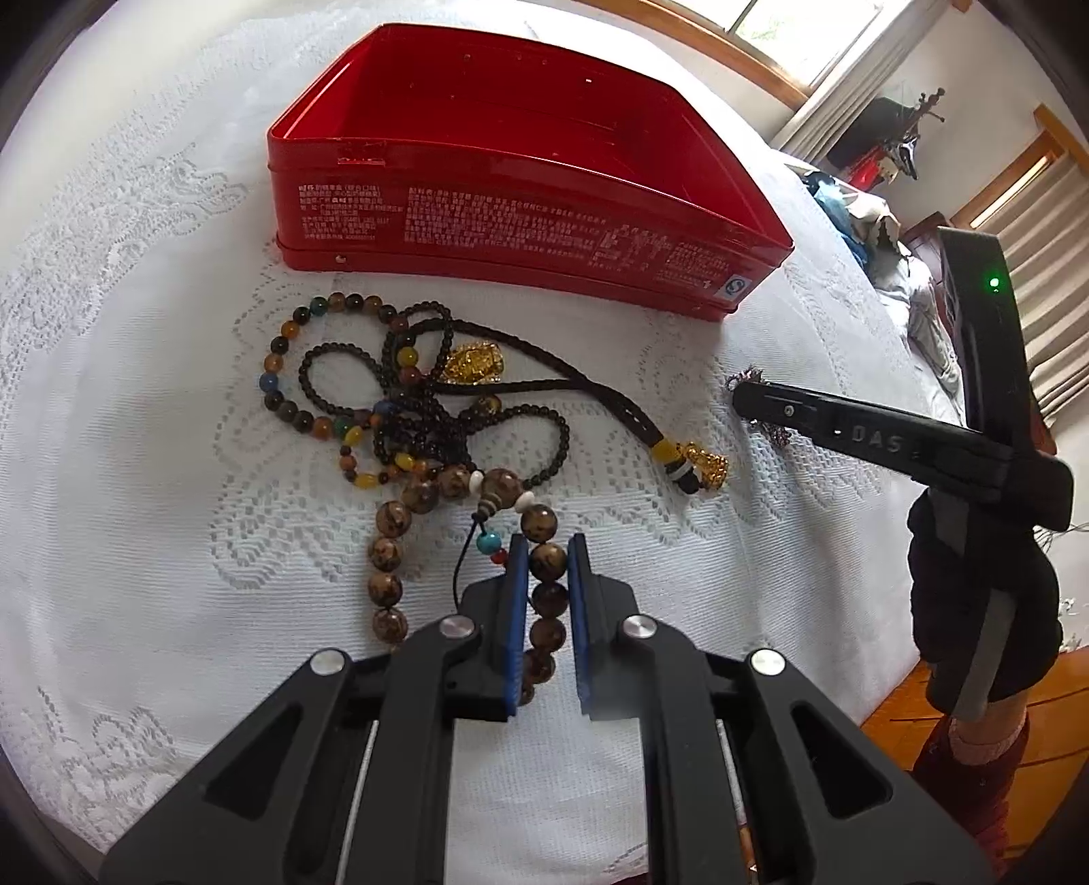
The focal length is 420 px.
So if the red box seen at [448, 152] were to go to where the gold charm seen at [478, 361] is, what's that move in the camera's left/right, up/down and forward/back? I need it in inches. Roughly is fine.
right: 0, then down: 3, then forward: 2
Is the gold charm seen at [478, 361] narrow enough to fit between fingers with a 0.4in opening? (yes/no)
no
